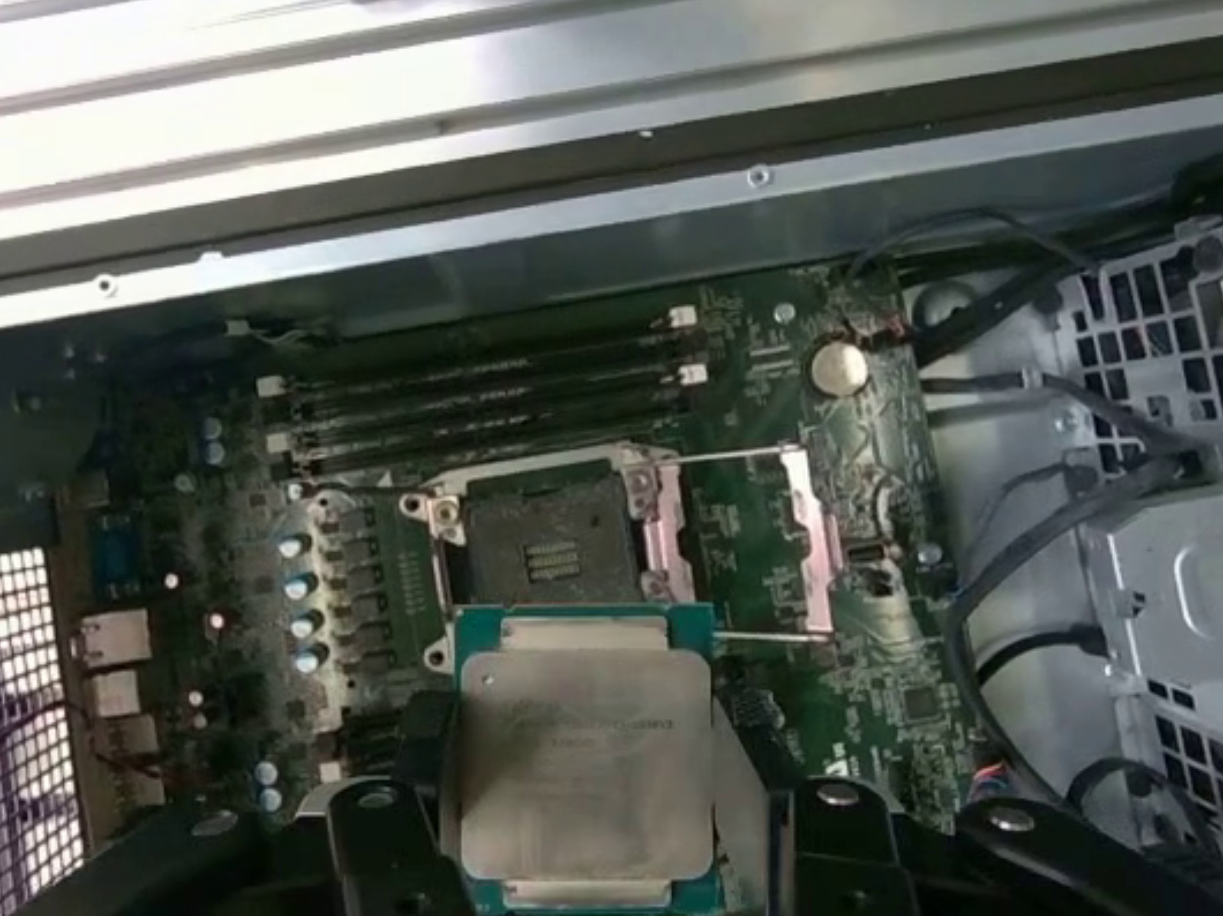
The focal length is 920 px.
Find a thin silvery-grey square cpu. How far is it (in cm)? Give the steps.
Location: (584, 744)
Endpoints: (586, 651), (586, 880)
Size in pixels = 880 − 651 = 229 px
Actual size ≈ 3.8 cm
Depth = focal length × actual size / size in pixels = 920 × 3.8 / 229 = 15.3 cm
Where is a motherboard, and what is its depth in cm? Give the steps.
Location: (716, 439)
Endpoints: (101, 602), (941, 543)
Size in pixels = √((941 − 101)² + (602 − 543)²) = 842 px
Actual size ≈ 30.0 cm
Depth = focal length × actual size / size in pixels = 920 × 30.0 / 842 = 32.8 cm
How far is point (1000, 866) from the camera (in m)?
0.101
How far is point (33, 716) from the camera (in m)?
0.274
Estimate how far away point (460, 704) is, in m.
0.157
